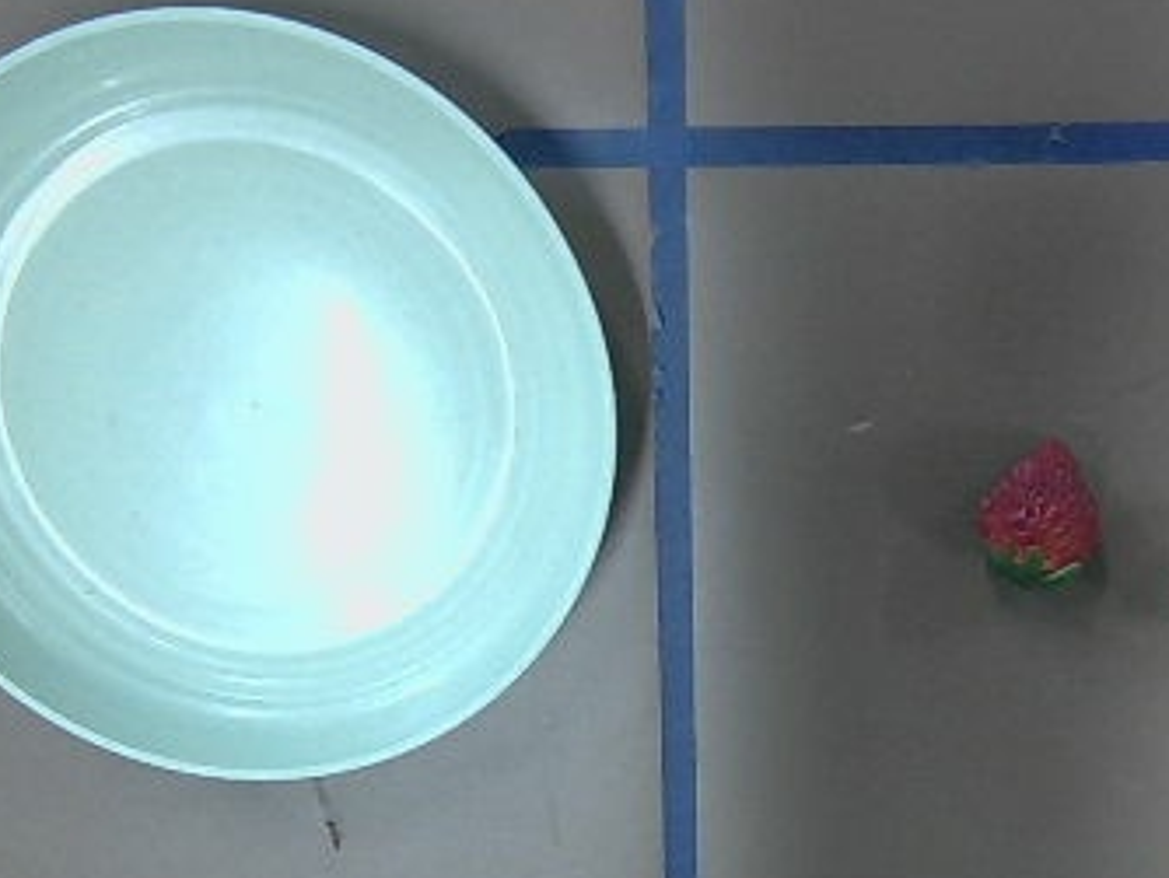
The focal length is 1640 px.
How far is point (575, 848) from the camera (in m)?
0.478
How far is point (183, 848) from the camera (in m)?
0.478
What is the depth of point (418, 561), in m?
0.446
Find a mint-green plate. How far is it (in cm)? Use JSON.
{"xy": [222, 351], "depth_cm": 43.1}
